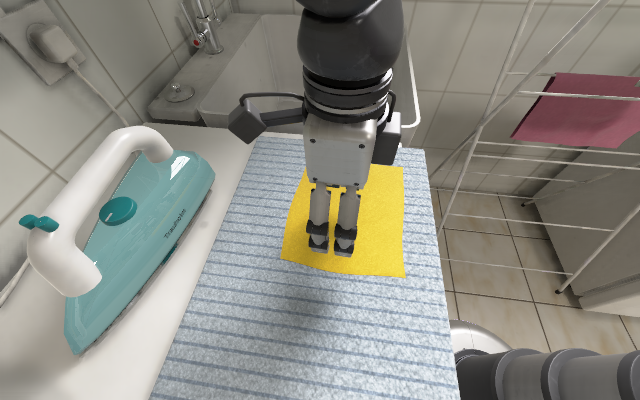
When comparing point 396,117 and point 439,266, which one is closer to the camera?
point 396,117

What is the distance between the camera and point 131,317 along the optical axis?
1.044 feet

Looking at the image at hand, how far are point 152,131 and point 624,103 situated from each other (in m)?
1.154

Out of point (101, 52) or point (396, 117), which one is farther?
point (101, 52)

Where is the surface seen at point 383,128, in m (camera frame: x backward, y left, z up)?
(-0.197, -0.049, 0.056)

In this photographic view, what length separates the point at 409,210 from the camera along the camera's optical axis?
1.272ft

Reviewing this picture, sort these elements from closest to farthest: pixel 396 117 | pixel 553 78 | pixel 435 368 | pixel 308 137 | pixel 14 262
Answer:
pixel 308 137 < pixel 396 117 < pixel 435 368 < pixel 14 262 < pixel 553 78

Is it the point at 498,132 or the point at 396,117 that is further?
the point at 498,132

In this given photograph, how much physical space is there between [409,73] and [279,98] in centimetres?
61.4

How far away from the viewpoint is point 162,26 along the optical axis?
0.589 m

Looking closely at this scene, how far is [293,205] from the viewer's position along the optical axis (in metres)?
0.395

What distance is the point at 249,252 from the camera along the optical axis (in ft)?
1.154

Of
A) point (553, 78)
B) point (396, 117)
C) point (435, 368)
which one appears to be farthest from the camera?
point (553, 78)

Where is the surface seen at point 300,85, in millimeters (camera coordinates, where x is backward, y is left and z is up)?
(-1043, 81, 473)

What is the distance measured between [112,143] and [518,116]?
1373mm

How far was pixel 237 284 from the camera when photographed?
1.070 ft

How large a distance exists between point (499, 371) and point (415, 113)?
52.7 centimetres

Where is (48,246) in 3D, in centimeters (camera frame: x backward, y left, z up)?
(-23.6, 25.4, -4.4)

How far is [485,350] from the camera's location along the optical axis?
0.678m

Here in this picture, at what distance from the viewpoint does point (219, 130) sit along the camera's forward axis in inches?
20.75

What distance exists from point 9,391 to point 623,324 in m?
1.830

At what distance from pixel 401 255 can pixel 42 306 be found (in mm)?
476

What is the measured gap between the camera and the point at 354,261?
340mm
